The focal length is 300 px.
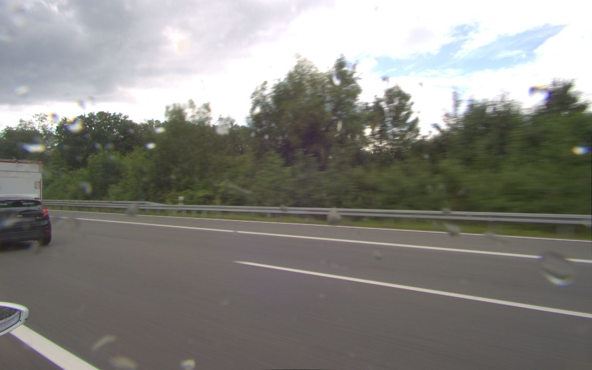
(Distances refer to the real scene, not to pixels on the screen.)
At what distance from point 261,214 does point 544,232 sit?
15.0 meters

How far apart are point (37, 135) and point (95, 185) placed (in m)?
14.2

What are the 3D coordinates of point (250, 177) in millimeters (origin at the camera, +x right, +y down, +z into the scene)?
(-3522, -943, 23198)

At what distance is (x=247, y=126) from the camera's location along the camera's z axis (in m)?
31.1

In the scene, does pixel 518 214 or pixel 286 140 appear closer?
pixel 518 214

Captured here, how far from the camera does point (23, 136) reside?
1843 cm

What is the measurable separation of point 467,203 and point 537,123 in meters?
14.8

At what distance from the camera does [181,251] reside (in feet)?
25.2

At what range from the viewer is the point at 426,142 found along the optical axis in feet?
90.1

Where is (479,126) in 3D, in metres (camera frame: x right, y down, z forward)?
(15.34, -5.17, 25.34)

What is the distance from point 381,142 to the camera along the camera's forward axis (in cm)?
3591

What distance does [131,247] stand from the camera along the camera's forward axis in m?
8.37

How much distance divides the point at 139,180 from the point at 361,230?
24.1m

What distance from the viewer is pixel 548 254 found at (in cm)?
729

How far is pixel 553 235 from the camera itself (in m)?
11.2

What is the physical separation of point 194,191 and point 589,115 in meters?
28.7

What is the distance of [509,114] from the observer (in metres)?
23.1

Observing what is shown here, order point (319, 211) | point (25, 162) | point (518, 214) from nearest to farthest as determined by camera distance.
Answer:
point (518, 214)
point (319, 211)
point (25, 162)

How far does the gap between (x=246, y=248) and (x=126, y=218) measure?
40.9 ft

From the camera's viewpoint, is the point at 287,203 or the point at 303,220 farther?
the point at 287,203

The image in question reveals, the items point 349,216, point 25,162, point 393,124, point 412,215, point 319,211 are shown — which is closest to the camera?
point 412,215

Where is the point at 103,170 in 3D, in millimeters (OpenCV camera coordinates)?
(-20201, -2054, 31716)

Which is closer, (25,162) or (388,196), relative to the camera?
(388,196)
